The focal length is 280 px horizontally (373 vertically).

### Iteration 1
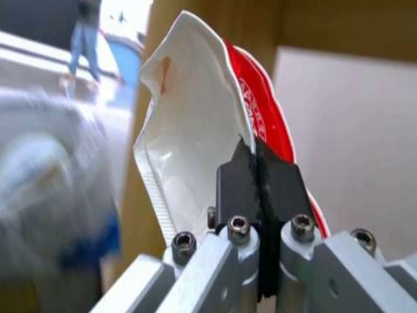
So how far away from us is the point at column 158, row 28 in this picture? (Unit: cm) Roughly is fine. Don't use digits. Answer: Fifty-four centimetres
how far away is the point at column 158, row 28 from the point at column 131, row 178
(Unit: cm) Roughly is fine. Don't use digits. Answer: Twenty-three centimetres
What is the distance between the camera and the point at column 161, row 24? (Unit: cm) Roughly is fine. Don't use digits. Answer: Fifty-five centimetres

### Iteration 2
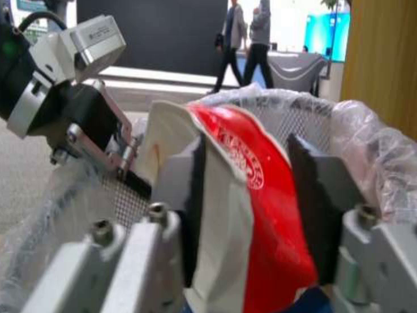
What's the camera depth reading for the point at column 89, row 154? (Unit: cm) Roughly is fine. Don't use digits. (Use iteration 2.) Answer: Twenty-two centimetres
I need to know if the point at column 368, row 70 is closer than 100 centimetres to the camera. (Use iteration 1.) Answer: Yes
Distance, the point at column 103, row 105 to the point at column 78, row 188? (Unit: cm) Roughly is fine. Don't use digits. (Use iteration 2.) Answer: Five centimetres
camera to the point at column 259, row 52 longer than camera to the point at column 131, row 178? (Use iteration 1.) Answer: Yes
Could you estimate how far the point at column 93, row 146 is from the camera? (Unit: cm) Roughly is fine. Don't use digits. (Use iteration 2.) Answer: Twenty-two centimetres
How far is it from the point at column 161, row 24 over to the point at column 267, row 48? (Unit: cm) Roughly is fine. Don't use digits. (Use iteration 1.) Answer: Thirty centimetres
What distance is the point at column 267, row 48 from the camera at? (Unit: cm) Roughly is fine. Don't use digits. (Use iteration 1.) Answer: Seventy-two centimetres
